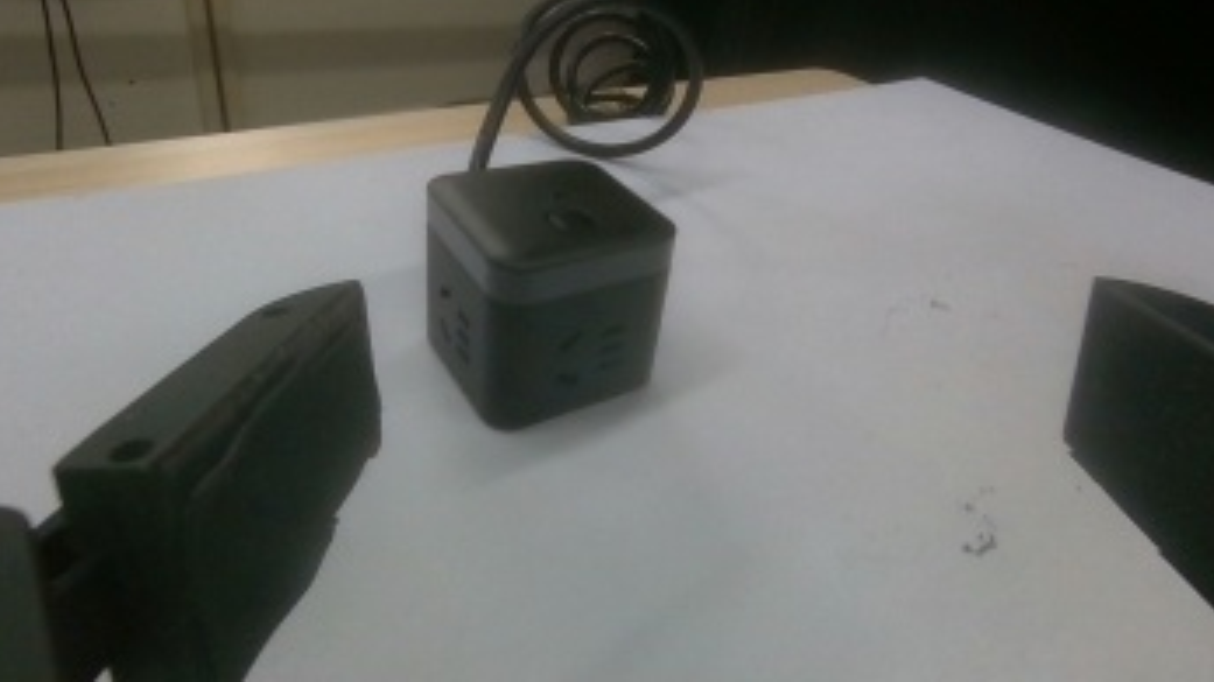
Depth of the black cube-shaped power block seen at column 547, row 243 from the viewer? Tell me briefly.
Answer: 20.6 cm.
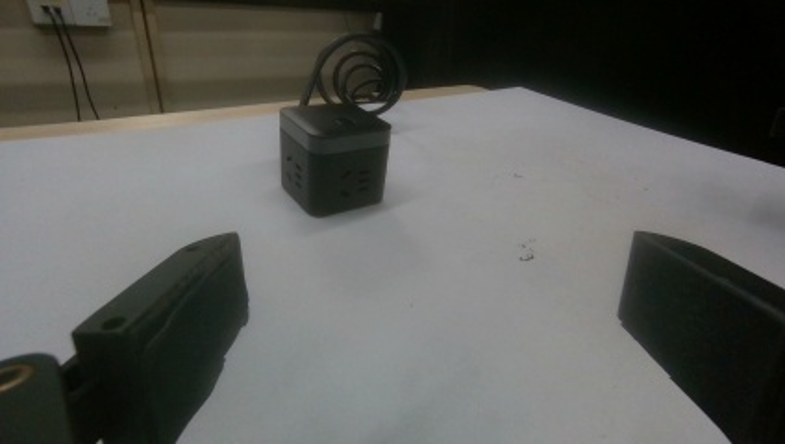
Depth of the black cube-shaped power block seen at column 334, row 134 from the viewer? Tell me briefly.
Answer: 24.2 cm.
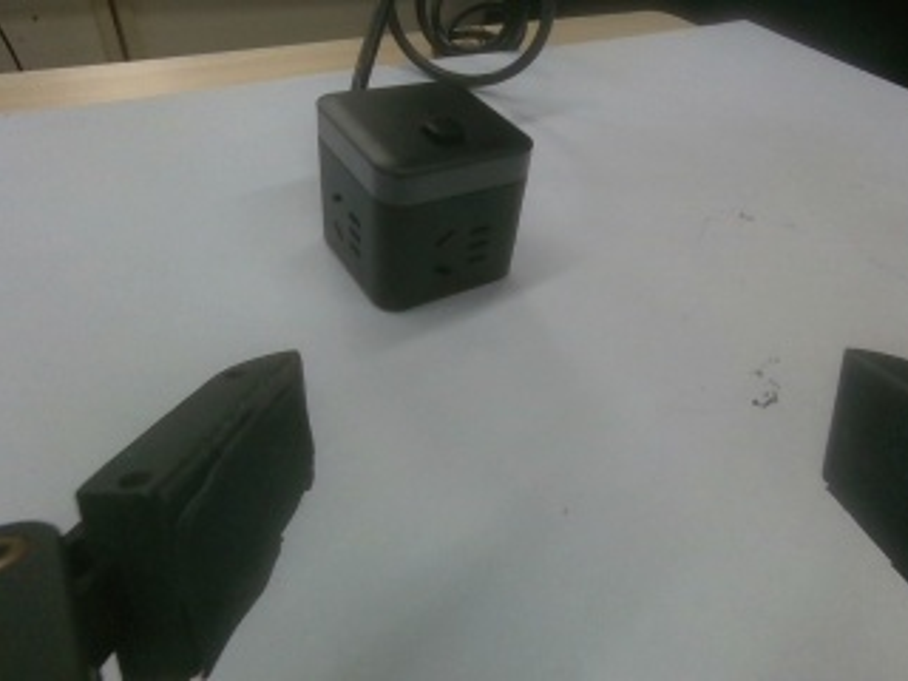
Depth of the black cube-shaped power block seen at column 421, row 151 from the viewer? Tell me briefly.
Answer: 19.4 cm.
